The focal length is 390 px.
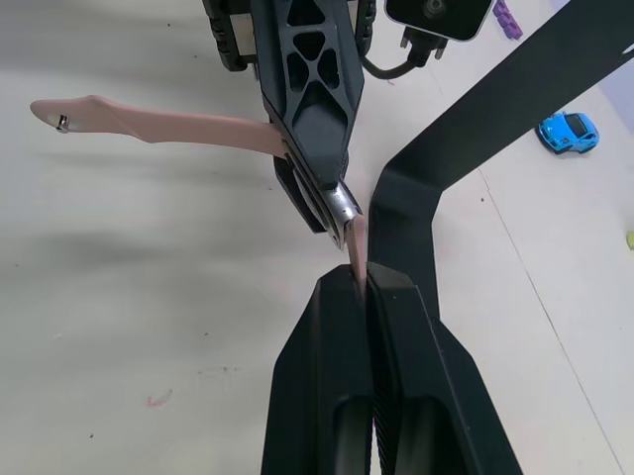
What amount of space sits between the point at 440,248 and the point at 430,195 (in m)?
0.042

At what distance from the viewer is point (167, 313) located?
18.7 centimetres

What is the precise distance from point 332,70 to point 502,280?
26.1 cm

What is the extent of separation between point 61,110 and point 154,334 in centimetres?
10.7

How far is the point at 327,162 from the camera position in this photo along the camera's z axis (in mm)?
105

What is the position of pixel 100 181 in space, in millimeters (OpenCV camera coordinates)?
(-111, -29, 196)

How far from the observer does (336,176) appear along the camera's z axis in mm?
106

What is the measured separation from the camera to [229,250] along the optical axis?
0.699 feet

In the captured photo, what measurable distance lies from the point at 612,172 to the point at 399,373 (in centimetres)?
57.7

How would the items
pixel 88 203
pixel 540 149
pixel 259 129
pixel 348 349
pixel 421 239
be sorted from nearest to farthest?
1. pixel 348 349
2. pixel 259 129
3. pixel 88 203
4. pixel 421 239
5. pixel 540 149

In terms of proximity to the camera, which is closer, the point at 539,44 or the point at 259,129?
the point at 259,129

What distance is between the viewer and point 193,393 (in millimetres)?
179

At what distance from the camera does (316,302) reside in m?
0.075

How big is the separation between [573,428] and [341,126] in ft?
0.970

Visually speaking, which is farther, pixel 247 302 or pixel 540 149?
pixel 540 149

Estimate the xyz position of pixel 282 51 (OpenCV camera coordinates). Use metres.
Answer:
(-0.010, -0.050, 0.103)

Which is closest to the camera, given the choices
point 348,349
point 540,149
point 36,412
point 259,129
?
point 348,349

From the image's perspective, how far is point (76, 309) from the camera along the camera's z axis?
17.0 cm

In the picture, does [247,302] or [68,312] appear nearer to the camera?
[68,312]

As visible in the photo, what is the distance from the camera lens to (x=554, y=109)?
19.2 cm

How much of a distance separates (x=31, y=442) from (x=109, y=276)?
70 mm

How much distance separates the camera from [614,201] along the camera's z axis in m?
0.462

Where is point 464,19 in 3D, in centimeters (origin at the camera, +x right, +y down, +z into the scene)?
(6.3, -9.6, 16.8)
